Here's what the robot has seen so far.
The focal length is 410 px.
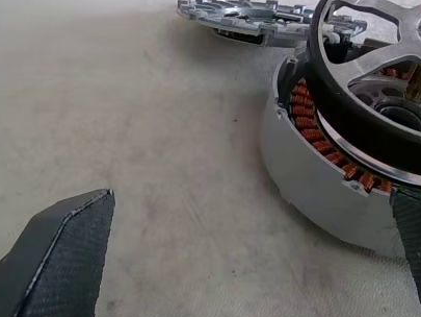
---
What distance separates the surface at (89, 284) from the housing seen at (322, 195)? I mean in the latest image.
61 mm

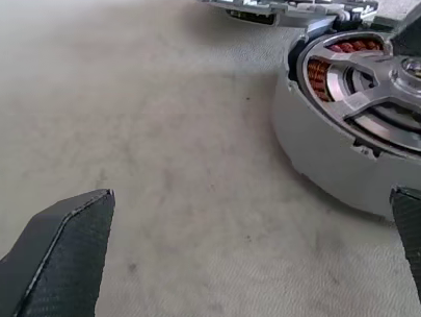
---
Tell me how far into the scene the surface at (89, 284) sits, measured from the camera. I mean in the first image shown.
88 mm

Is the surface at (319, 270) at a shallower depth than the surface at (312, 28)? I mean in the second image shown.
Yes

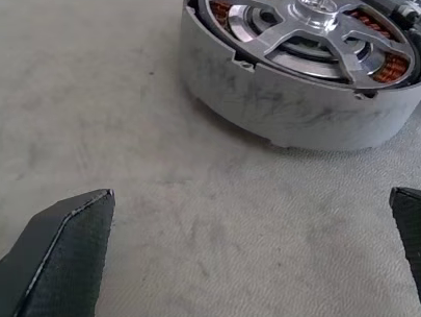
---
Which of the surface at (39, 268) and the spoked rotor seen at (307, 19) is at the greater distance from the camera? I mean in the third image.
The spoked rotor seen at (307, 19)

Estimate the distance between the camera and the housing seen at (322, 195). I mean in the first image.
107 mm

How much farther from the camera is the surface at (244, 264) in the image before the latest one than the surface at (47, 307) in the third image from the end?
41 mm

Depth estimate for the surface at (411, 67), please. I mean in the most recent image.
129 mm

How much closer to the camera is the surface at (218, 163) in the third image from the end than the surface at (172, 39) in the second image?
45 mm

